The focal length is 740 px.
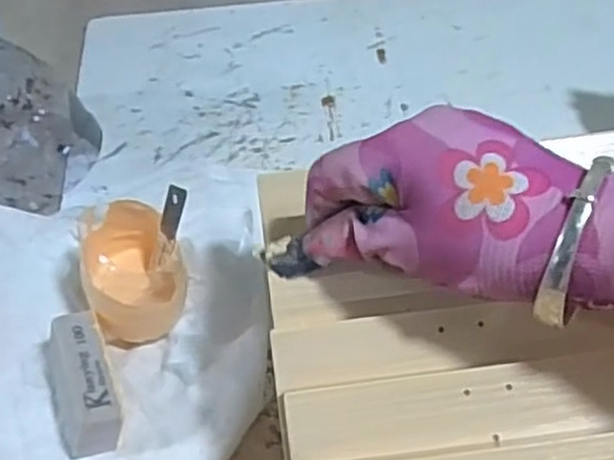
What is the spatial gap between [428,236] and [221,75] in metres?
0.36

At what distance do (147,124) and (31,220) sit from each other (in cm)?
12.4

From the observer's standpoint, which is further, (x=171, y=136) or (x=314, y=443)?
(x=171, y=136)

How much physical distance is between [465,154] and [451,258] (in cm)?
3.8

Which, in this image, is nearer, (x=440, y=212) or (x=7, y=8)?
(x=440, y=212)

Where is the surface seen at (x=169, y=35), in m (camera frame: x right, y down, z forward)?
(-0.116, -0.165, 0.628)

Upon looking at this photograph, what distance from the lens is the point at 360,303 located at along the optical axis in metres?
0.33

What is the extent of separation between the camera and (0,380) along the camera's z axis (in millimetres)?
428

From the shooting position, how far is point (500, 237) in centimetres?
25.7

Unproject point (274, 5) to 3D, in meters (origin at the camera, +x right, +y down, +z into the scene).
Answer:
(-0.028, -0.197, 0.646)

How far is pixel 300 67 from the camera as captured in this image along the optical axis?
59.0 centimetres

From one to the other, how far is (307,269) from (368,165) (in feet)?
0.22

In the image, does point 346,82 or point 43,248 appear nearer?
point 43,248

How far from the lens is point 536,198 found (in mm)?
257

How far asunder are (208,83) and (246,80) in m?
0.03

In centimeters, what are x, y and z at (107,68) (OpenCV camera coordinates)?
(-16.3, -13.1, 60.2)

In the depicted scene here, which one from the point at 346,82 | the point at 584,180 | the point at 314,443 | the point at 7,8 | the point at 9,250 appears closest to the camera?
the point at 584,180

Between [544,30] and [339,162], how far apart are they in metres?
0.40

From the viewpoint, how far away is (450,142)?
27.1 centimetres

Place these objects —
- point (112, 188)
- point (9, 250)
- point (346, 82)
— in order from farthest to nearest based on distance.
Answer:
point (346, 82) → point (112, 188) → point (9, 250)

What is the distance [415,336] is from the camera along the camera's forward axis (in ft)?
1.02

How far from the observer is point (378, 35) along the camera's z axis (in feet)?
2.01

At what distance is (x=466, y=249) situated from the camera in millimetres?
263
